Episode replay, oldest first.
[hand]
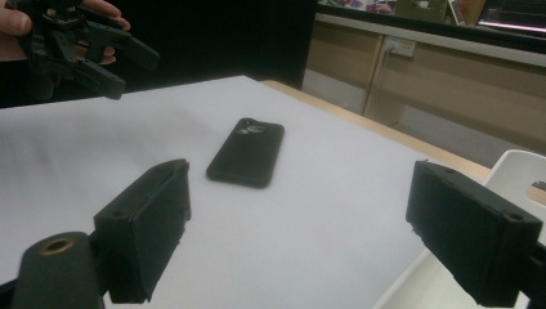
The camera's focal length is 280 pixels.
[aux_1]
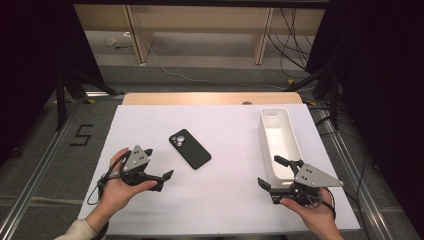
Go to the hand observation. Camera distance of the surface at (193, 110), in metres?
~0.502 m
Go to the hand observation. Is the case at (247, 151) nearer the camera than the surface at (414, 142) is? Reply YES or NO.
YES
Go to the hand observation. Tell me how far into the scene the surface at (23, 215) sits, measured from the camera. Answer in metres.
~0.261 m
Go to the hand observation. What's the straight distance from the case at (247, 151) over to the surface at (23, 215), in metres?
~0.242 m
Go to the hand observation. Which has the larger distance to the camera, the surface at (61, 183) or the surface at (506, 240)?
the surface at (61, 183)
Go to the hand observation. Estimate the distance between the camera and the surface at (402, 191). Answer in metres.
~0.348 m
